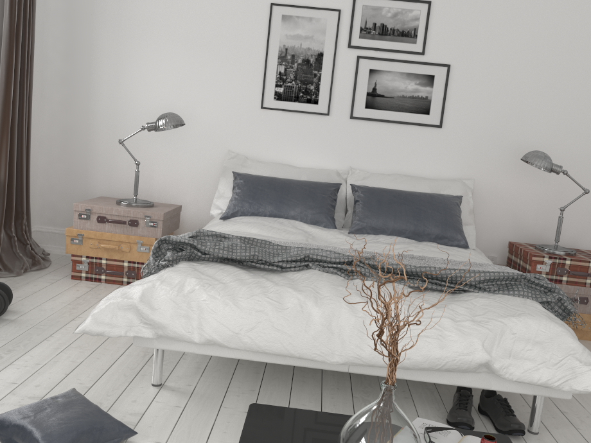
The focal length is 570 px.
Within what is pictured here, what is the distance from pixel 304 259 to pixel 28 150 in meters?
2.65

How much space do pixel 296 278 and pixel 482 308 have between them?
0.83 metres

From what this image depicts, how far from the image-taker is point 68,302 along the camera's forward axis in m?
3.57

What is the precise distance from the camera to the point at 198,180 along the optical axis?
4.63 m

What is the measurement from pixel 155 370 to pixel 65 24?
3220mm

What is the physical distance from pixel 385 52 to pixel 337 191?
3.85 feet

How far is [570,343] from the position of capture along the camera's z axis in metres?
2.33

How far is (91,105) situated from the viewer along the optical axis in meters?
4.59

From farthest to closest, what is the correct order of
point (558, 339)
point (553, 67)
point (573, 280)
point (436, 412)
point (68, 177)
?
point (68, 177) > point (553, 67) > point (573, 280) > point (436, 412) > point (558, 339)

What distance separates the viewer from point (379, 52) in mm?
4418

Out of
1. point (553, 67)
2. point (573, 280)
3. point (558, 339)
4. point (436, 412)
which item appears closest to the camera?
point (558, 339)

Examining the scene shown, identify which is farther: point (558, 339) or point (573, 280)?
point (573, 280)

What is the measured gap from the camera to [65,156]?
15.3ft

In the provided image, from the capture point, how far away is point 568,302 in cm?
264

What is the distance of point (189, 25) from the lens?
14.6 feet

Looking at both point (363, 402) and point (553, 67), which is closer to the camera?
point (363, 402)

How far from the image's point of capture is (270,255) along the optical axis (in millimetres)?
2840

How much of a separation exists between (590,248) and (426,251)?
1930mm

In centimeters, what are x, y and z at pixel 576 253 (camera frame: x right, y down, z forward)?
(202, 23, 413)

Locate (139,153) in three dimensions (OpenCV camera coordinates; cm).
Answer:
(-127, -55, 462)

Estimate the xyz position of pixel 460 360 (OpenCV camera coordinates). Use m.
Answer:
(0.65, 0.55, 2.27)

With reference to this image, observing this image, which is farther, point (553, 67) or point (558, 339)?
point (553, 67)

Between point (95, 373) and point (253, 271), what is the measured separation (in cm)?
86
